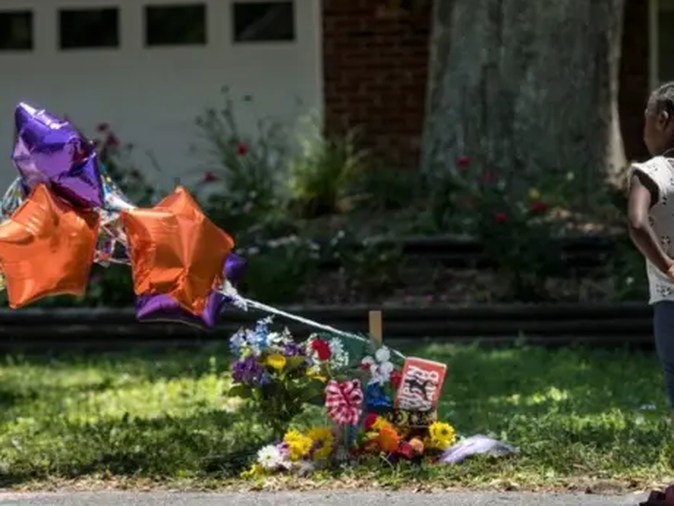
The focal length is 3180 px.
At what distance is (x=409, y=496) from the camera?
12763mm

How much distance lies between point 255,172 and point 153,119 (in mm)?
2767

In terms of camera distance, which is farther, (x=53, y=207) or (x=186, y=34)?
(x=186, y=34)

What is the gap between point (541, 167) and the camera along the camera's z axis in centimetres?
2381

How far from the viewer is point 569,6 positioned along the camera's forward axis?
23.3 m

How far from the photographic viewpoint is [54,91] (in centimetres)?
2803

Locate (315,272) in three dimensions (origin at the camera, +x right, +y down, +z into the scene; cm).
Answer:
(-15, 14, 2285)

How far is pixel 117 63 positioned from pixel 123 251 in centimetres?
1378

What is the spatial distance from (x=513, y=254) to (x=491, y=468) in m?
8.46

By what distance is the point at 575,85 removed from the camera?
2372 centimetres

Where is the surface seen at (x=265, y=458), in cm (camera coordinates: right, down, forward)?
(-30, 87, 1353)

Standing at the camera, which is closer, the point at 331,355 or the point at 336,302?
the point at 331,355

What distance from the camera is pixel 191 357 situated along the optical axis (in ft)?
70.1

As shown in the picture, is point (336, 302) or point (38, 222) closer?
point (38, 222)

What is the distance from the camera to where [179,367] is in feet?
67.2

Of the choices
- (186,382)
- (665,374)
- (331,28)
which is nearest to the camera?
(665,374)

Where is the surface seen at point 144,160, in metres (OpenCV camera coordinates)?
(-1.68, -0.81, 27.85)

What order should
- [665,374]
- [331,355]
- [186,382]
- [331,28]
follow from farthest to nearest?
[331,28]
[186,382]
[331,355]
[665,374]

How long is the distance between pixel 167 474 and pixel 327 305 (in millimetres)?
8044

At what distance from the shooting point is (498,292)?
73.3 ft

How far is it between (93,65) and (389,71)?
2.61 m

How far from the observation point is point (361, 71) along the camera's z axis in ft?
90.3

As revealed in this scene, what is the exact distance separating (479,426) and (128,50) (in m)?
12.9
